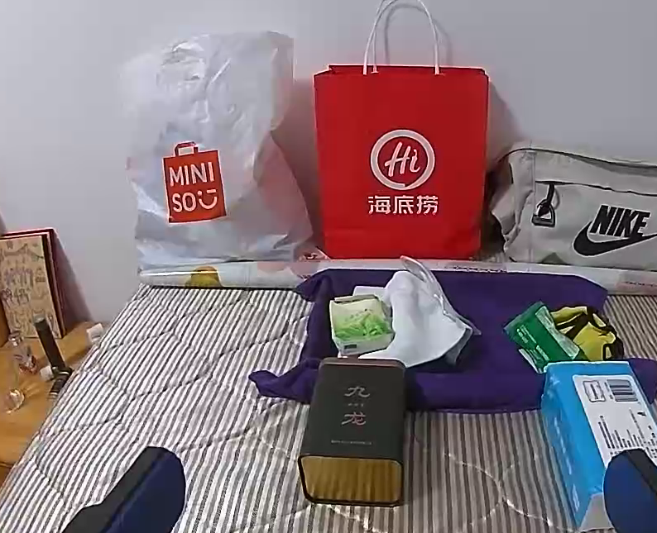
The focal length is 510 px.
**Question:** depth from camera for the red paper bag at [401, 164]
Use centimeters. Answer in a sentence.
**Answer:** It's about 67.0 centimeters away.

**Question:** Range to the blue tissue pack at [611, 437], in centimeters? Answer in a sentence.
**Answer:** The depth is 34.6 centimeters.

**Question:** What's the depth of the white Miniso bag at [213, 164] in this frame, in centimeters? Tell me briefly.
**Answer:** Roughly 63.5 centimeters.

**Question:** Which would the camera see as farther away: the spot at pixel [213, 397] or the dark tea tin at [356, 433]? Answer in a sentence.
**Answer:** I'd go with the spot at pixel [213, 397].

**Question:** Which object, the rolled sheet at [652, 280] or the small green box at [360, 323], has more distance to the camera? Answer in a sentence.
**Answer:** The rolled sheet is the farther one.

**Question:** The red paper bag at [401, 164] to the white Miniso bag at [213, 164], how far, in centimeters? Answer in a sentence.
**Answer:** My estimate is 24.7 centimeters.

